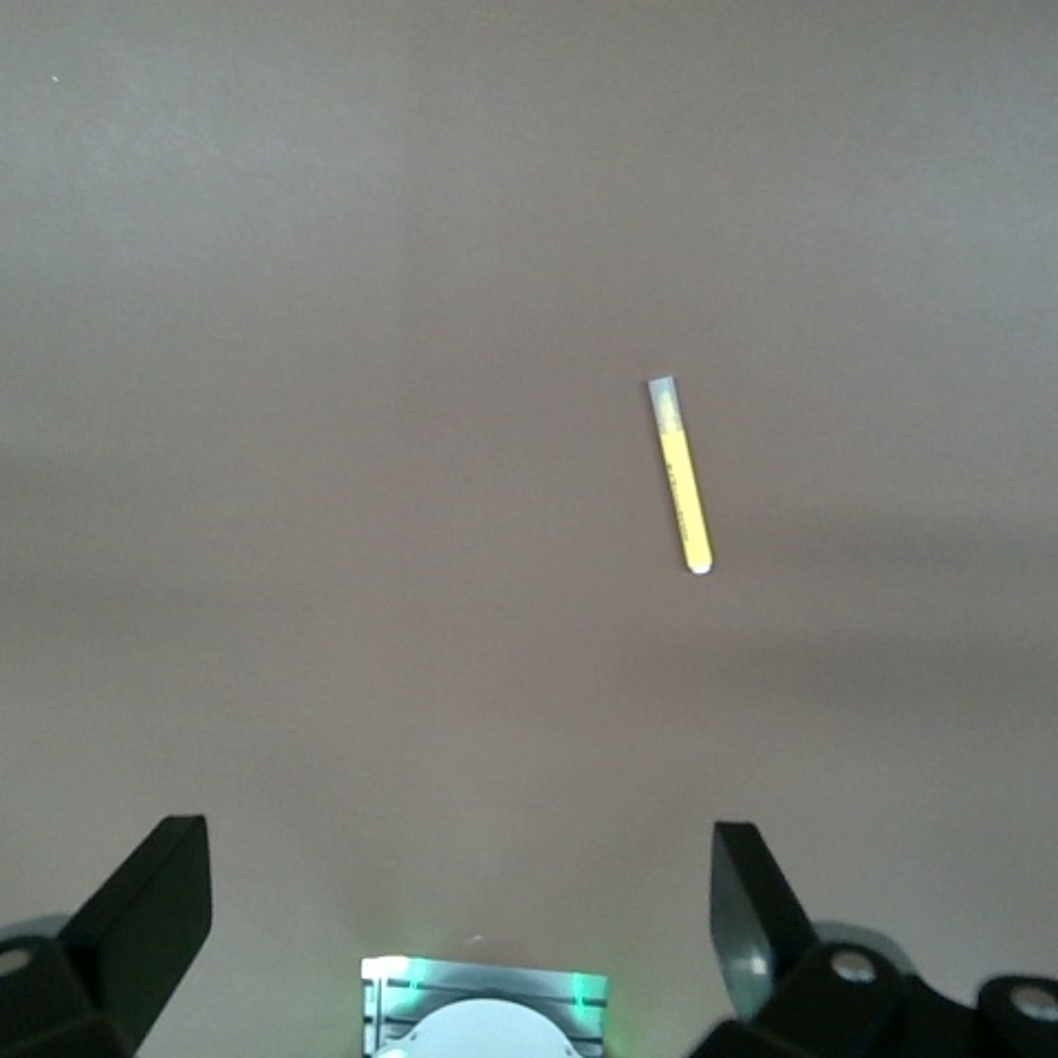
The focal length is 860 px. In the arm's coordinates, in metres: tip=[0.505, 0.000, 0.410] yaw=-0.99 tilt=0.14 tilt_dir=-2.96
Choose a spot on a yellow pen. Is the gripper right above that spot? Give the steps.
Yellow pen: pixel (664, 386)
Going straight down, the gripper lands at: (536, 470)
Offset right in the image ≈ 0.083 m
Offset up in the image ≈ 0.055 m
Image right, in the arm's axes = (cos(yaw), sin(yaw)) = (cos(-0.99), sin(-0.99)) = (0.549, -0.836)
Image up, in the arm's axes = (-sin(yaw), cos(yaw)) = (0.836, 0.549)
Move = offset right * image right + offset up * image up = 0.083 * (0.549, -0.836) + 0.055 * (0.836, 0.549) = (0.092, -0.039) m
Goal = tip + move = (0.505, 0.000) + (0.092, -0.039) = (0.597, -0.039) m
Distance to move = sqrt(0.092^2 + (-0.039)^2) = 0.100 m
Lined up (within 0.02 m)? 0.100 >= 0.02, so no
